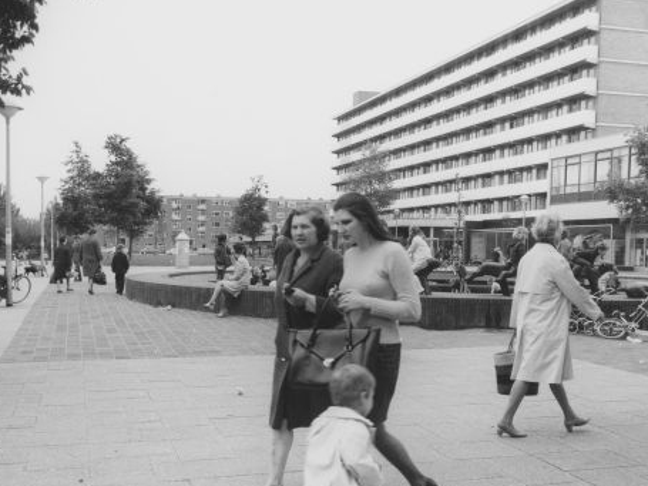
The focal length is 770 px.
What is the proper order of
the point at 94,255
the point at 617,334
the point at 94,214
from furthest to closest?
the point at 94,214, the point at 94,255, the point at 617,334

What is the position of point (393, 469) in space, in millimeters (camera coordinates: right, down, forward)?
(467, 1521, 5136)

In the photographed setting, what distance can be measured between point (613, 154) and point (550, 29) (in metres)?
22.0

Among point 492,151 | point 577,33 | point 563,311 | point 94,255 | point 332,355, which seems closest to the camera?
point 332,355

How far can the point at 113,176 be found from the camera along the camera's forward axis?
43.1 metres

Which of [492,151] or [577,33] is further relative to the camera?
[492,151]

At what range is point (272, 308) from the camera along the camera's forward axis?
14717 mm

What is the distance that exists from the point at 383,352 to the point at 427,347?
294 inches

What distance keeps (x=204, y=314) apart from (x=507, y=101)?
66.2 m

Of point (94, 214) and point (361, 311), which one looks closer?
point (361, 311)

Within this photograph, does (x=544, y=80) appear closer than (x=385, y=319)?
No

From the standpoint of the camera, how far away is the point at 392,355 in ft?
13.0

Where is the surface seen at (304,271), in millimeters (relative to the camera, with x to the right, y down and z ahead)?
(-109, 155, 4131)

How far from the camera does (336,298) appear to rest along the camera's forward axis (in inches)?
152

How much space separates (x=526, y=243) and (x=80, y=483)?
31.1ft

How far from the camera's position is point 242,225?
243ft

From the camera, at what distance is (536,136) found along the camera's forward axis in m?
70.0

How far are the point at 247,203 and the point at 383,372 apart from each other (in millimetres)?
71361

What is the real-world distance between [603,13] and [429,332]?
57.3 m

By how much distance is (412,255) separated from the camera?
12.8m

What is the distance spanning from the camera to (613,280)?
15.0 m

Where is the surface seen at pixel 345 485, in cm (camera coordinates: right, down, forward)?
(8, 95, 297)

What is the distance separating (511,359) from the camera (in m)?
6.26
